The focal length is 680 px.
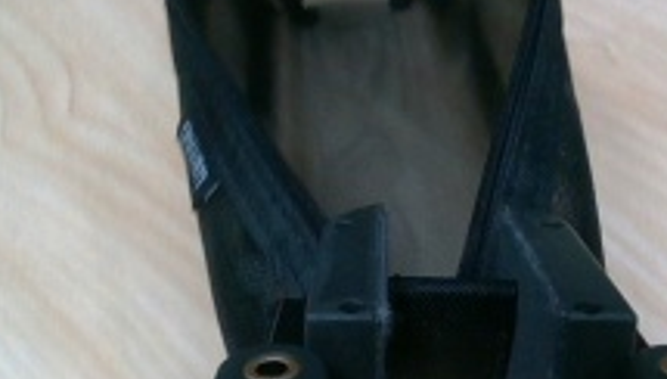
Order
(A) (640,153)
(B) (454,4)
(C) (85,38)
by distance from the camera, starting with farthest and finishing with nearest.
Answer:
(C) (85,38)
(B) (454,4)
(A) (640,153)

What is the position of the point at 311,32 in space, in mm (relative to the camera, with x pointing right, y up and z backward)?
(-8, 60, -266)

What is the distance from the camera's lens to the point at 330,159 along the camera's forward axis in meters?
0.224

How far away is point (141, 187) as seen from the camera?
0.229 meters

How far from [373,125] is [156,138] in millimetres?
77

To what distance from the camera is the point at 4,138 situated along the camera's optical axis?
252mm

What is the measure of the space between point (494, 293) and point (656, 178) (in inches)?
5.86

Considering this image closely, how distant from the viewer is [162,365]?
0.600ft

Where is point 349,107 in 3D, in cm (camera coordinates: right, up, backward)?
(0.6, 2.9, -24.0)

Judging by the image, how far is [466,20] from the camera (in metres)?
0.248

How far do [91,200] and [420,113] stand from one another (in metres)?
0.113

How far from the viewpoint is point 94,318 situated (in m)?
0.195

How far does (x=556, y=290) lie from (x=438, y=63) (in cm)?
17.9

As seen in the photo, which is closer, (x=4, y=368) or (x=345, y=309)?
(x=345, y=309)

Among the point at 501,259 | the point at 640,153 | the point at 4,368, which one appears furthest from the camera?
the point at 640,153

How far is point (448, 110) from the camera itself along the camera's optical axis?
0.761 feet

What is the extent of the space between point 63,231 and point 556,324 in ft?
0.597

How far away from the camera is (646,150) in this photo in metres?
0.219

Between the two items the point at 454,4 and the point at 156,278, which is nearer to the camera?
the point at 156,278

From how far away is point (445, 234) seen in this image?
200 millimetres

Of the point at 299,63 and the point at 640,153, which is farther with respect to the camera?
the point at 299,63

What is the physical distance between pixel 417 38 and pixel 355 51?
2.4 centimetres

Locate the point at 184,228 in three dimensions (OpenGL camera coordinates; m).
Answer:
(-0.046, -0.012, -0.215)
